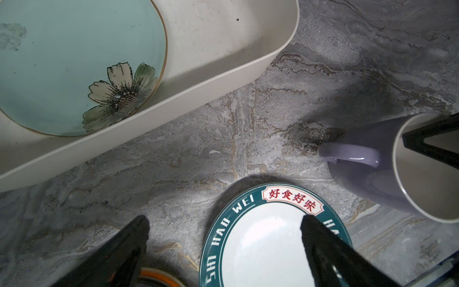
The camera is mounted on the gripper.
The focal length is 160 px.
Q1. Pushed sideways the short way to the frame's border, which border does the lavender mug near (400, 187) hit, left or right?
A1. right

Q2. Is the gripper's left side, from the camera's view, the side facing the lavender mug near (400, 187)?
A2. no

